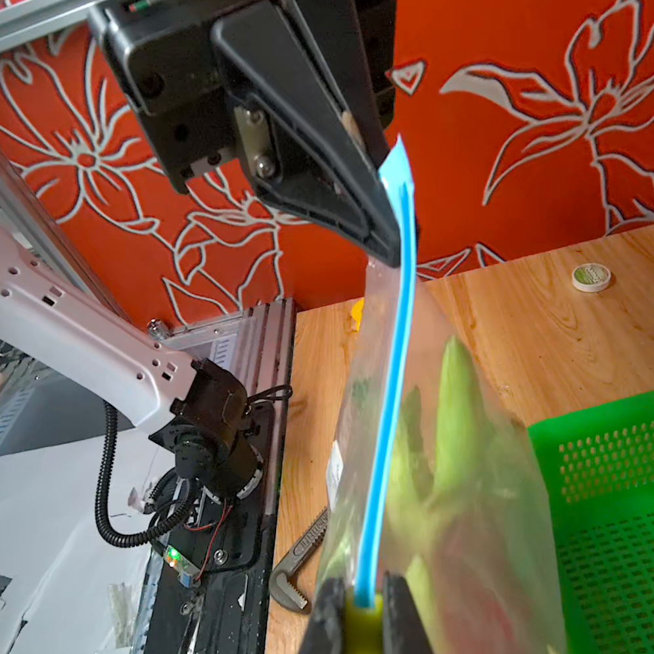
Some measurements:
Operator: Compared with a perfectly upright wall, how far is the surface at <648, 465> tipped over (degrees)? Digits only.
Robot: 13
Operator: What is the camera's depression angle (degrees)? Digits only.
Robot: 38
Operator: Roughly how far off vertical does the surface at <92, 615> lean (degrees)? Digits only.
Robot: 88
